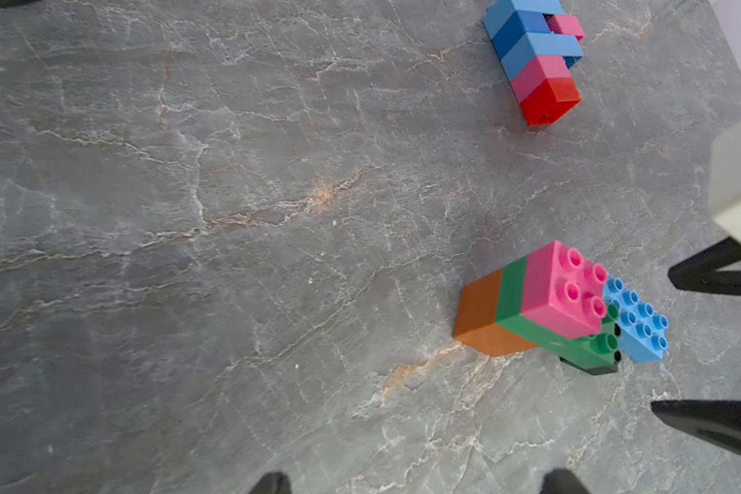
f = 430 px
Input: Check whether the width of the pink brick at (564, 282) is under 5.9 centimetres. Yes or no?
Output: yes
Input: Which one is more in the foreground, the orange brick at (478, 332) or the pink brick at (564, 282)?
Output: The pink brick, it seems.
